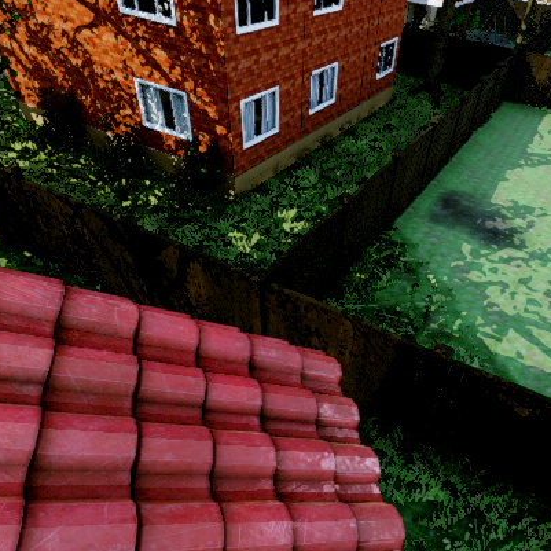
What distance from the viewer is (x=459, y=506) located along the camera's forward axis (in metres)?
6.67

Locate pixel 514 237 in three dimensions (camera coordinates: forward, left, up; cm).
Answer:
(1351, -773, 122)

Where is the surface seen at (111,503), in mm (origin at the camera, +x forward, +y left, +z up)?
(2338, 857, -1222)

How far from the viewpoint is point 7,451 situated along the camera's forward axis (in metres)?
2.34

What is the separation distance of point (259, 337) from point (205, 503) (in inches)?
76.1

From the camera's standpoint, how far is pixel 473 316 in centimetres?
1055

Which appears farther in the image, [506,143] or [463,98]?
[506,143]

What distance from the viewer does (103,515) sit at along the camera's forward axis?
7.39 ft

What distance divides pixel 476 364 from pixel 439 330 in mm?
1209

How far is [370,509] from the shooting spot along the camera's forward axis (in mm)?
3138

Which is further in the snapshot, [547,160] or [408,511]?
[547,160]

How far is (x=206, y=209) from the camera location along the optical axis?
47.5ft

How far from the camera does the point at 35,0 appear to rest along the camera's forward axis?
616 inches

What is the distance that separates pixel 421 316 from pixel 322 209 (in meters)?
5.51

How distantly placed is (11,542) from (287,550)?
1471 millimetres

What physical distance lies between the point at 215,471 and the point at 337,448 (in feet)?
3.72

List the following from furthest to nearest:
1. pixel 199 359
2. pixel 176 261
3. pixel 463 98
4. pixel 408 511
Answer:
1. pixel 463 98
2. pixel 176 261
3. pixel 408 511
4. pixel 199 359

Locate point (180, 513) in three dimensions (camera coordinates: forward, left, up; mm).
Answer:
(2451, 534, -1365)

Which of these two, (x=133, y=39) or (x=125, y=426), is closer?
(x=125, y=426)

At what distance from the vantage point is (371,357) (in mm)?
7274

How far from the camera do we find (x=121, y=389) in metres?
3.00

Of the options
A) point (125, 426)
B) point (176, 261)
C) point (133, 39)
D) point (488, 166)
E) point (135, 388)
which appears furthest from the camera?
point (488, 166)

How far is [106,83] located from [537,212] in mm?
14931
